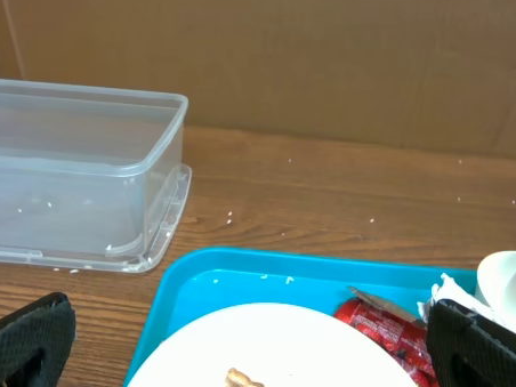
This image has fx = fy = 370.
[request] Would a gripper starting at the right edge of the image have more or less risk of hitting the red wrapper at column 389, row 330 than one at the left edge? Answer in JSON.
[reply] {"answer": "more"}
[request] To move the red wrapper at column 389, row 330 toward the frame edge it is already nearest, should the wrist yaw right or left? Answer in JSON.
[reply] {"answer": "left"}
